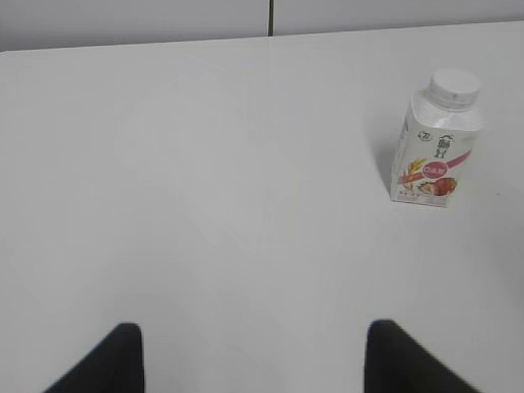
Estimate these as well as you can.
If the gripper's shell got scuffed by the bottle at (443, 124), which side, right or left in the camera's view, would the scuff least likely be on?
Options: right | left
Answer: left
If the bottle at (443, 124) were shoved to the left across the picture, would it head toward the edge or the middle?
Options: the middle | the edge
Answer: the middle
